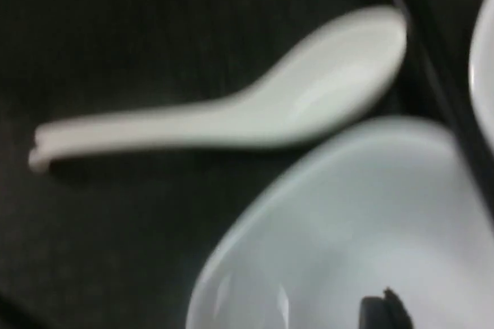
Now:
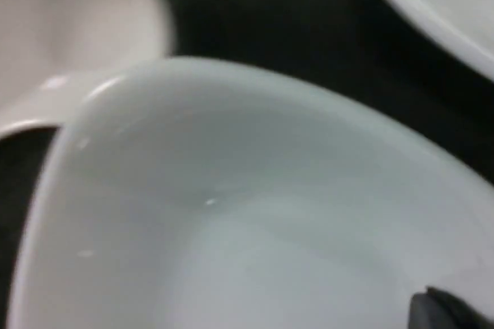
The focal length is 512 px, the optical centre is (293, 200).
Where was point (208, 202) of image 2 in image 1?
[340, 229]
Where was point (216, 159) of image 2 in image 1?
[357, 201]
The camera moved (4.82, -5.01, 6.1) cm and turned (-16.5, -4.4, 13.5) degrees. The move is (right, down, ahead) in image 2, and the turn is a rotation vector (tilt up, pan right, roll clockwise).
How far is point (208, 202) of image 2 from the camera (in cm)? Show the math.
In image 1: (340, 229)
Lens distortion: small
With the camera's turn undone = (340, 229) rotated by (16.5, 4.4, -13.5) degrees = (370, 63)
Parallax in x = 370 - 208 = 162 px
Pixels from centre = 370 - 293 = 77 px
Depth = (focal length · move right - pixels from centre · move ahead) / parallax = (512 · 4.82 - 77 · 6.1) / 162 = (2467.84 - 469.7) / 162 = 1998.14 / 162 = 12.3 cm
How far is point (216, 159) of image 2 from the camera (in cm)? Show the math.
In image 1: (357, 201)
Lens distortion: small
With the camera's turn undone = (357, 201) rotated by (16.5, 4.4, -13.5) degrees = (382, 29)
Parallax in x = 382 - 216 = 166 px
Pixels from centre = 382 - 293 = 89 px
Depth = (focal length · move right - pixels from centre · move ahead) / parallax = (512 · 4.82 - 89 · 6.1) / 166 = (2467.84 - 542.9) / 166 = 1924.94 / 166 = 11.6 cm
